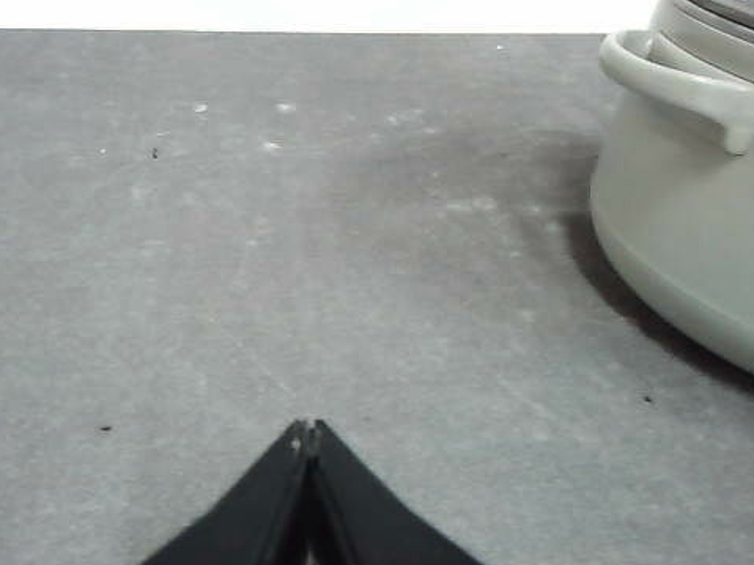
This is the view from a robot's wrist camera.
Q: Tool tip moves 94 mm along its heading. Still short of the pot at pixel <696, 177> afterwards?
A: Yep.
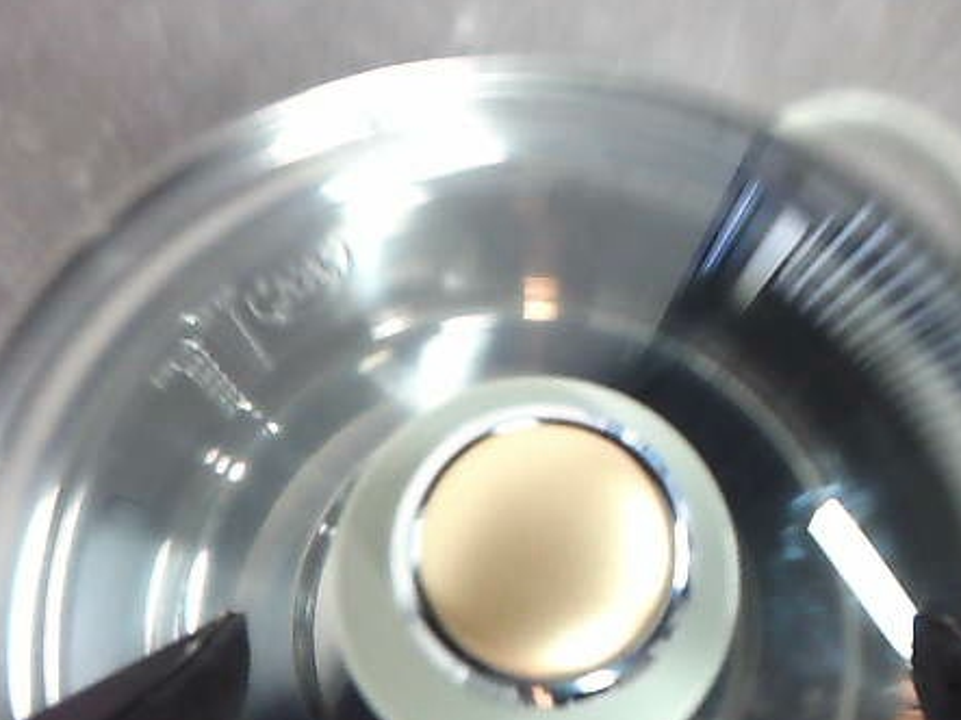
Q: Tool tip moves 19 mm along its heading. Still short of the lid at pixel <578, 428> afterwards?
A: Yep.
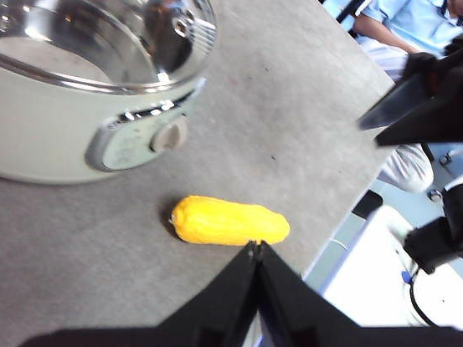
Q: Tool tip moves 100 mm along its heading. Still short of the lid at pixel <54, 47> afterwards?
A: Yep.
